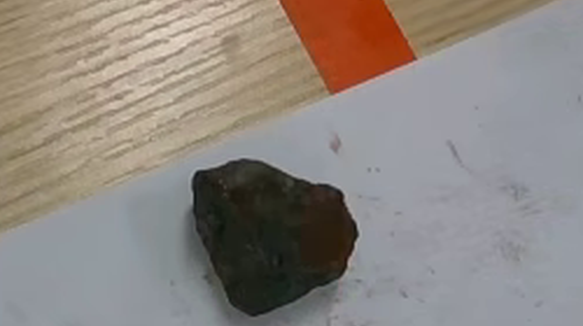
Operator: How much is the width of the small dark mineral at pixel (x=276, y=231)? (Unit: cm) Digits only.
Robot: 2.5
